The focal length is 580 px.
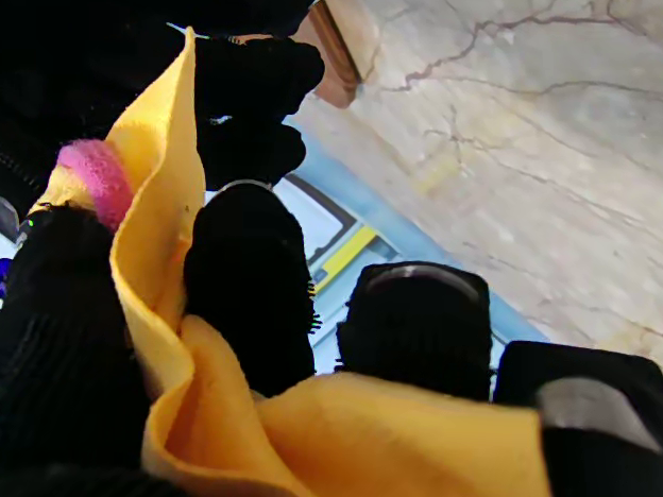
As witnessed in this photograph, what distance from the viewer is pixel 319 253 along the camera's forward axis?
1.852 feet

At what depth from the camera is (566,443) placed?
0.07 metres

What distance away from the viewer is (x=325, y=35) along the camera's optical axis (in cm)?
35.5

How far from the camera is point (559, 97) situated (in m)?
0.24

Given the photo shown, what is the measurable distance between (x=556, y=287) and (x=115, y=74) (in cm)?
30.1

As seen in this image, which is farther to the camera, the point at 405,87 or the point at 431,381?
the point at 405,87

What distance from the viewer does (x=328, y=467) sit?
6.8 centimetres

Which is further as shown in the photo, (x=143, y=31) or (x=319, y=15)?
(x=319, y=15)

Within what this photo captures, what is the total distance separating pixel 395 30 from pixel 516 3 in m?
0.10

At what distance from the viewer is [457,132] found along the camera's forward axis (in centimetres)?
33.3

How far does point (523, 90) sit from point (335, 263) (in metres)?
0.32

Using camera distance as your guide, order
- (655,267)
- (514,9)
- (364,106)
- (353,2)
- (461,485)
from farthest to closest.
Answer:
1. (364,106)
2. (353,2)
3. (655,267)
4. (514,9)
5. (461,485)

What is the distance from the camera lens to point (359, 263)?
1.794 feet

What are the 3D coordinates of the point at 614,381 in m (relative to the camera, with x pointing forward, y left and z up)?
(0.073, -0.033, -0.016)

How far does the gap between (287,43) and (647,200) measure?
0.16m

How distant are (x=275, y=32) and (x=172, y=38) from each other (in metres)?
0.03

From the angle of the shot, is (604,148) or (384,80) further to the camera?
(384,80)

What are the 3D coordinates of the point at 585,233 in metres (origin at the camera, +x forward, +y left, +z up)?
(0.297, -0.121, 0.007)

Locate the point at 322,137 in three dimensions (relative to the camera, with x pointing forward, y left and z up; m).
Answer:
(0.590, 0.011, 0.110)

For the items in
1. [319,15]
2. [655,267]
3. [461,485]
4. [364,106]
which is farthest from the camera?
[364,106]

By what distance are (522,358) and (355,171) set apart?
516mm

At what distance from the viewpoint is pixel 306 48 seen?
0.498 ft

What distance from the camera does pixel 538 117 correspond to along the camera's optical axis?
25.7cm
